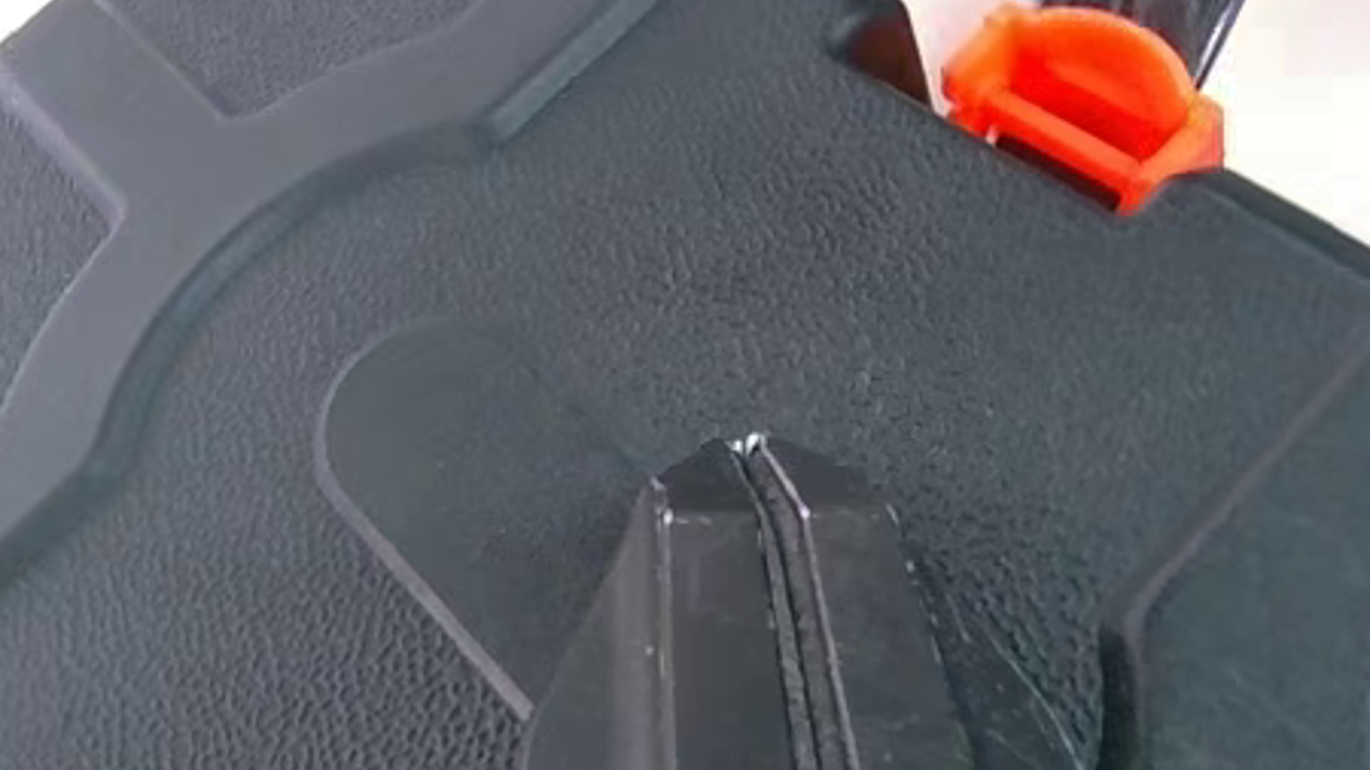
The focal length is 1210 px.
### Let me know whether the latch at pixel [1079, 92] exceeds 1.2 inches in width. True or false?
False.

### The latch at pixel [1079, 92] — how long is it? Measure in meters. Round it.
~0.03 meters.

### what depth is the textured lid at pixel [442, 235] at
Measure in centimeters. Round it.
~14 centimeters.

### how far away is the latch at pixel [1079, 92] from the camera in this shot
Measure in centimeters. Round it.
~13 centimeters.

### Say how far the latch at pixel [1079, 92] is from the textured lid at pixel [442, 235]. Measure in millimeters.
~72 millimeters.

